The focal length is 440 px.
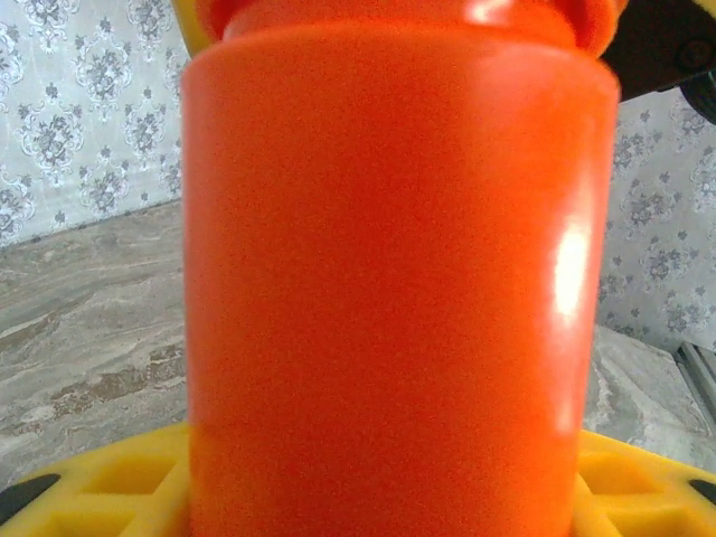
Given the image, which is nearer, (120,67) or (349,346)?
(349,346)

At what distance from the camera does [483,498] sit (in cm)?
4.8

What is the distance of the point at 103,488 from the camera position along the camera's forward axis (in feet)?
0.21

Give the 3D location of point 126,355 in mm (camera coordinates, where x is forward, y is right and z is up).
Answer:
(340, -185, -67)

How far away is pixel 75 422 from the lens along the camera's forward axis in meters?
0.28

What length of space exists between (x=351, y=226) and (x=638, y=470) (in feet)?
0.20

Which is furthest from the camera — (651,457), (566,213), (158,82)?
(158,82)

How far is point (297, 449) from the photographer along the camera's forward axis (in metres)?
0.05

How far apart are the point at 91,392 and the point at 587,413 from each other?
0.43 meters

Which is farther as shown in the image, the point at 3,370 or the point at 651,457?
the point at 3,370

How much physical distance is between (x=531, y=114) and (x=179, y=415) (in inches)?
12.69

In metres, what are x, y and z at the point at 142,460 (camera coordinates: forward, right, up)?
(0.069, -0.035, -0.030)

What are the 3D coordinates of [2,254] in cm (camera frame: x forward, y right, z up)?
(41.1, -34.1, 1.4)

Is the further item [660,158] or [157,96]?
[660,158]

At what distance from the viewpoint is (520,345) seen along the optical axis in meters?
0.05

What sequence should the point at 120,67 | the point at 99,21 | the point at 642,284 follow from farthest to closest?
the point at 642,284 > the point at 120,67 > the point at 99,21

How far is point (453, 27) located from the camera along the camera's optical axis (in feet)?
0.13

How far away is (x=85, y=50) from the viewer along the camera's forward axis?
1.406 feet

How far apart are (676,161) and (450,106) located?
0.69 meters

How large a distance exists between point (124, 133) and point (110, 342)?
279 millimetres

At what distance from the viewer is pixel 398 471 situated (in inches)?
1.85

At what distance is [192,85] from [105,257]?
47.3 centimetres

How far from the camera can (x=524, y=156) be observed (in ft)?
0.14
